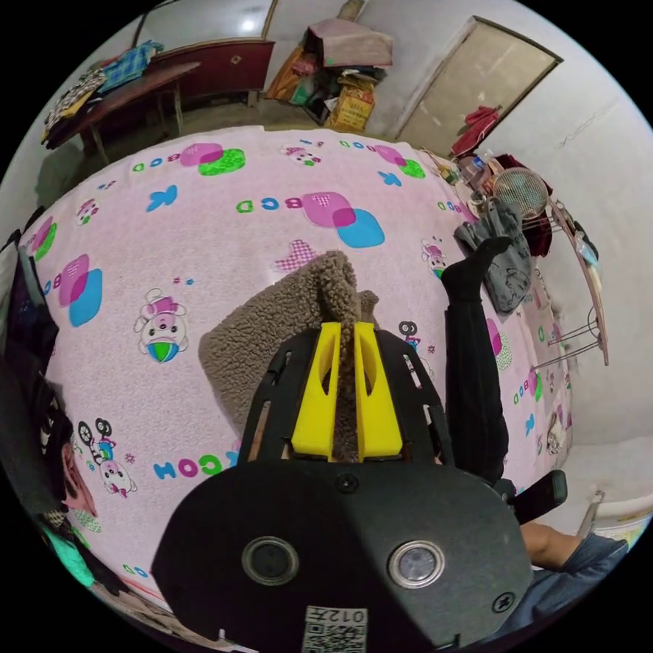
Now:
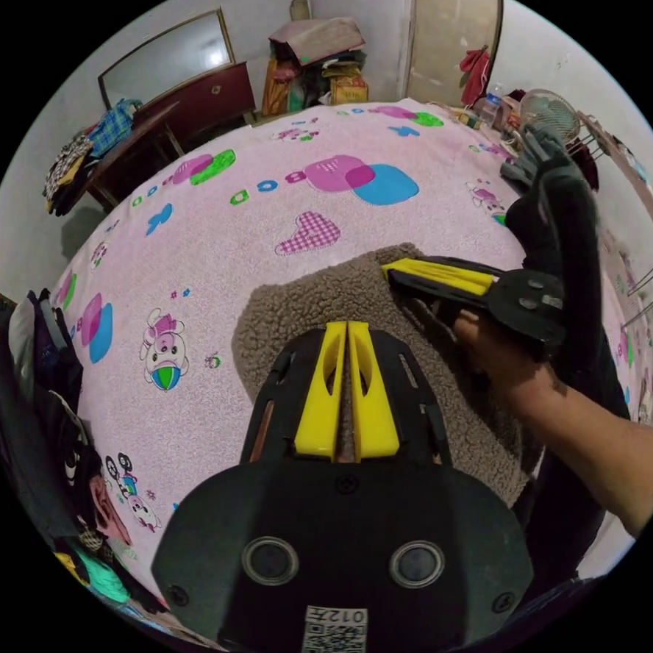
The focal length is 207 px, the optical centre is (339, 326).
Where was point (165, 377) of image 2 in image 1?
[161, 351]
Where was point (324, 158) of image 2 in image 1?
[320, 190]
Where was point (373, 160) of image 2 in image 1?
[357, 204]
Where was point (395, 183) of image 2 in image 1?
[368, 229]
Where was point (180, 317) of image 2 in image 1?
[182, 302]
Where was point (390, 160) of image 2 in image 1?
[370, 207]
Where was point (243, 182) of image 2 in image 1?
[249, 191]
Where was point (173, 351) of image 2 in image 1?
[173, 330]
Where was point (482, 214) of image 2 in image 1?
[425, 267]
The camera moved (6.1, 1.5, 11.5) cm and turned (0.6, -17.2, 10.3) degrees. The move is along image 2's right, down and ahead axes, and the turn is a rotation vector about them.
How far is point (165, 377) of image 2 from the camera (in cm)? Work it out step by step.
Same point in image 1: (161, 351)
Lens distortion: too large to triangulate
Depth by eye ~ 23.5 cm
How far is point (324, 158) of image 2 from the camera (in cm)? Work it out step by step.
Same point in image 1: (320, 190)
Lens distortion: too large to triangulate
Depth by eye ~ 34.7 cm
